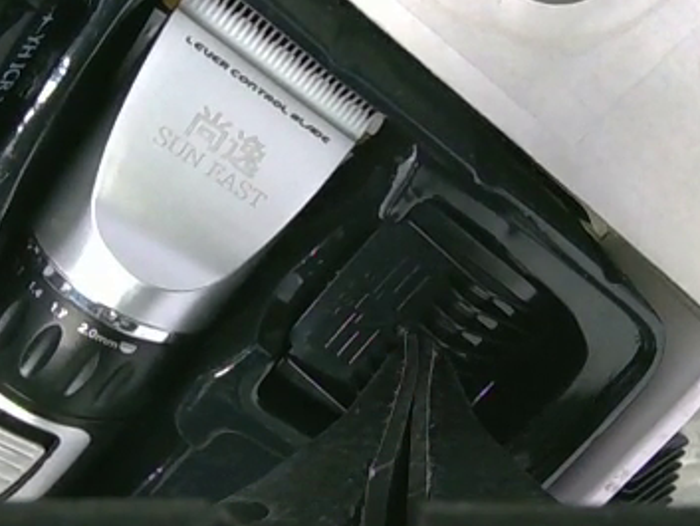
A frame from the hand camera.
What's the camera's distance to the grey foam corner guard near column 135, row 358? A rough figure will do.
This image doesn't seem to have a grey foam corner guard in it.

What distance is the black comb guard near column 363, row 294 from the camera at? A rough figure will do.
0.15 m

What's the depth of point column 665, row 334 in this frame? A rough figure will do.
0.15 m

